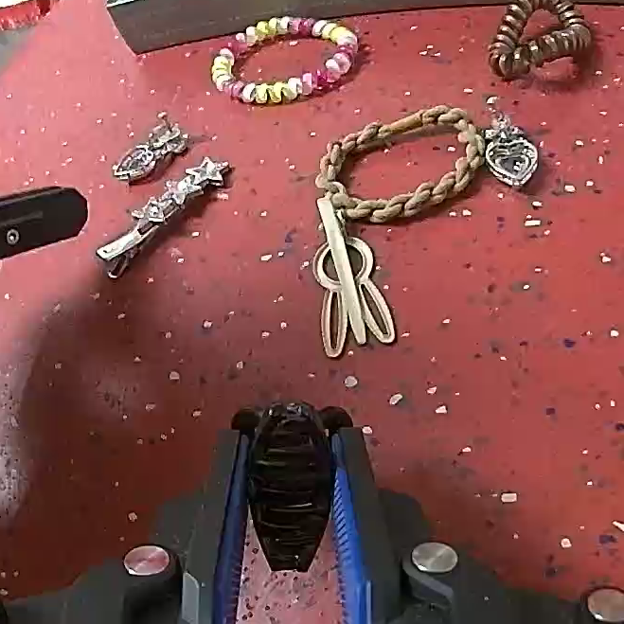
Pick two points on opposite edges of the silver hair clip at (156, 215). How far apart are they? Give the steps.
Physical size ~ 6.1 cm
Edges: (101, 264), (218, 161)
Apparent size = sqrt((218 - 101)**2 + (264 - 161)**2) = 156 px
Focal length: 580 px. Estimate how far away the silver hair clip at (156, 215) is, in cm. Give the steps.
Depth = focal length * physical size / apparent size = 580 * 6.1 / 156 = 22.7 cm
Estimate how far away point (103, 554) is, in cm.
15.6
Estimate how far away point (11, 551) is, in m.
0.165
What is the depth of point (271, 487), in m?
0.109
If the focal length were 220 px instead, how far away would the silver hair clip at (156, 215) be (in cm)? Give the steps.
Depth = focal length * physical size / apparent size = 220 * 6.1 / 156 = 8.6 cm
